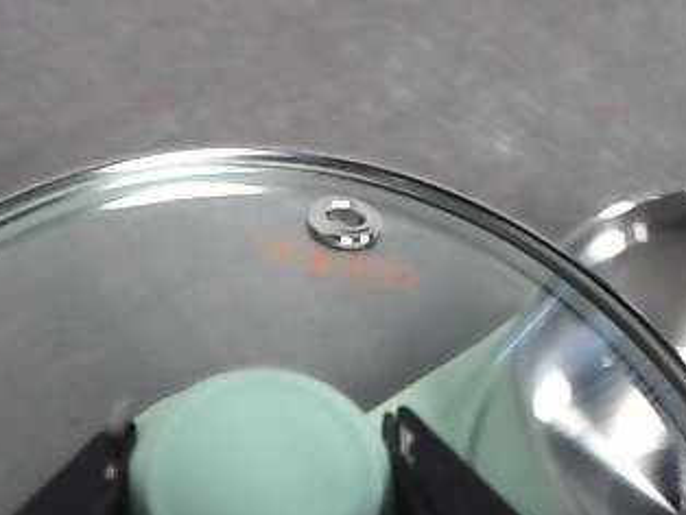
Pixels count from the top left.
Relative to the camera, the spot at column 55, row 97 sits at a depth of 525 millimeters.
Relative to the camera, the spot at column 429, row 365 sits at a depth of 168 millimeters.
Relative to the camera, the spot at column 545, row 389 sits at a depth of 169 millimeters.
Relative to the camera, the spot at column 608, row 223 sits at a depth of 324 millimeters.
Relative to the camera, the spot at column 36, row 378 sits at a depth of 158 millimeters.
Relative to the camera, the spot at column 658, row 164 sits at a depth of 533 millimeters.
